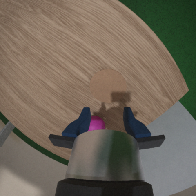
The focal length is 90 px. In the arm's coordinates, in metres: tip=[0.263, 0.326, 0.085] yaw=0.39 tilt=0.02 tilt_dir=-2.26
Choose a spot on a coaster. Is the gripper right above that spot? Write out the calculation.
Coaster: pixel (108, 85)
Where the gripper would land: (108, 82)
Error right in the image ≈ -0.003 m
Error up in the image ≈ -0.010 m
Image right, in the arm's axes = (cos(yaw), sin(yaw)) = (cos(0.39), sin(0.39)) = (0.925, 0.380)
Image up, in the arm's axes = (-sin(yaw), cos(yaw)) = (-0.380, 0.925)
Move = error right × image right + error up × image up = -0.003 × (0.925, 0.380) + (-0.010) × (-0.380, 0.925) = (0.001, -0.010) m
Goal = tip + move = (0.263, 0.326) + (0.001, -0.010) = (0.264, 0.316) m
Length of the move = √(0.001² + (-0.010)²) = 0.010 m
Lined up (within 0.02 m)? 0.010 < 0.02, so yes
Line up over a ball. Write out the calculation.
Ball: pixel (96, 123)
Where the gripper would land: (108, 82)
Error right in the image ≈ -0.031 m
Error up in the image ≈ -0.097 m
Image right, in the arm's axes = (cos(yaw), sin(yaw)) = (cos(0.39), sin(0.39)) = (0.925, 0.380)
Image up, in the arm's axes = (-sin(yaw), cos(yaw)) = (-0.380, 0.925)
Move = error right × image right + error up × image up = -0.031 × (0.925, 0.380) + (-0.097) × (-0.380, 0.925) = (0.008, -0.102) m
Goal = tip + move = (0.263, 0.326) + (0.008, -0.102) = (0.271, 0.224) m
Length of the move = √(0.008² + (-0.102)²) = 0.102 m
Lined up before moving (within 0.02 m)? 0.102 ≥ 0.02, so no
